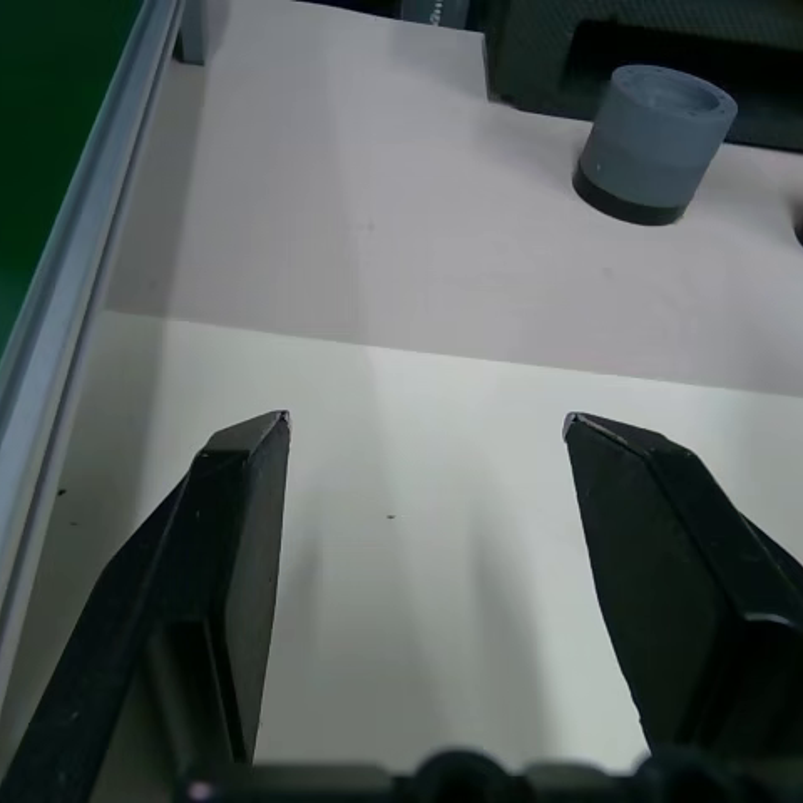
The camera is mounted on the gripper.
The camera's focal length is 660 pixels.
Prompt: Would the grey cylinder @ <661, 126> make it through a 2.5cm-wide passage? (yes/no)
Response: No.

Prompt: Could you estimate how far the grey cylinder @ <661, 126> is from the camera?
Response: 29cm.

